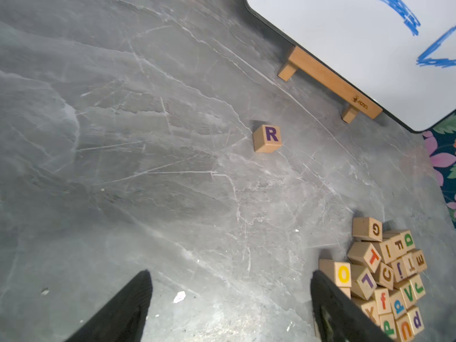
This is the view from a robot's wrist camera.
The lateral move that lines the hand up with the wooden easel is 0.108 m right.
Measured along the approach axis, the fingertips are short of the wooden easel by 0.286 m.
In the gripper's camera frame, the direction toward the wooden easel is up.
